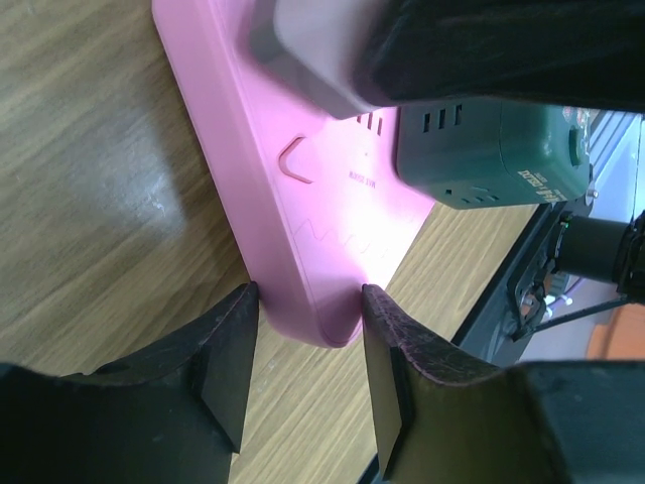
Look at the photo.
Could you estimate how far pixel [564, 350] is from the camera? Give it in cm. 55.6
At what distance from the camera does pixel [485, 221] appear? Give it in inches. 12.2
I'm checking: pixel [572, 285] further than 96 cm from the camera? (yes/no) No
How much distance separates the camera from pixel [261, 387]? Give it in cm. 18.8
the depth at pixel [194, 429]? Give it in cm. 6.3
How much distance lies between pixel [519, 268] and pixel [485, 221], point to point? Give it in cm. 9.5
